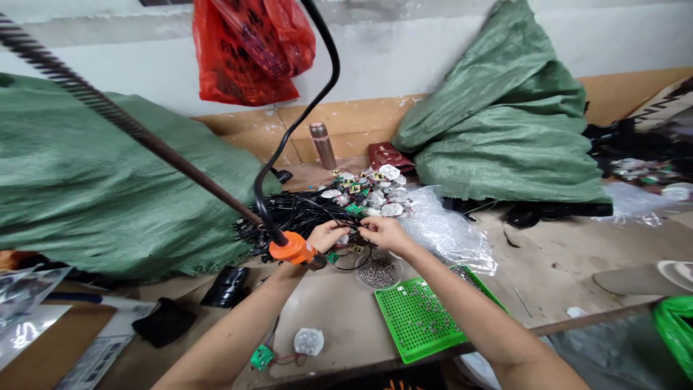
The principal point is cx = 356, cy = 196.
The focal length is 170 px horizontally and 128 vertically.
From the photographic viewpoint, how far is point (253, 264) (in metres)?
0.502

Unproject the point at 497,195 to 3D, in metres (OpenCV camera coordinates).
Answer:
(0.400, -0.002, 0.487)

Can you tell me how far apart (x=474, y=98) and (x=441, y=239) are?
19.86 inches

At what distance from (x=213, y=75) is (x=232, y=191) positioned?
38.5cm

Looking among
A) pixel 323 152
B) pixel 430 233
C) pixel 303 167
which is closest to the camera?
pixel 430 233

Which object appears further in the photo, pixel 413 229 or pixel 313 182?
pixel 313 182

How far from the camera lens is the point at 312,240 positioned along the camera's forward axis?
1.181ft

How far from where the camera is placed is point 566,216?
54.1 cm

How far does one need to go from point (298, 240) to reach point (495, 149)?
59.6 centimetres

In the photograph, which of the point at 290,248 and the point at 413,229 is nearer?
the point at 290,248

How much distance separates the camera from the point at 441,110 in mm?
525

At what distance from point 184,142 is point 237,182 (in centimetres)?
16.0

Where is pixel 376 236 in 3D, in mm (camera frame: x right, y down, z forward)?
(42, 111, 354)

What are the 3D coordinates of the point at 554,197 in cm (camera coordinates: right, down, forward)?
(54.7, 0.5, 47.2)

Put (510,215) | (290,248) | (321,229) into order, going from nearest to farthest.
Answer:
(290,248), (321,229), (510,215)

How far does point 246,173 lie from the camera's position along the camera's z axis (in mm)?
509

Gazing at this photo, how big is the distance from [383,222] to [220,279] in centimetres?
48.9

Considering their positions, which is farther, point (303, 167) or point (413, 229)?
point (303, 167)

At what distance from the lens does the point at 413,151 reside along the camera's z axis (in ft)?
2.300

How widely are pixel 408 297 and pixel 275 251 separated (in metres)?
0.397

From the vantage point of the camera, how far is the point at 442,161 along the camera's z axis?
0.550m

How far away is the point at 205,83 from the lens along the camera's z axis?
1.420 ft

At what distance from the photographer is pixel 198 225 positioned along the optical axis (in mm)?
418
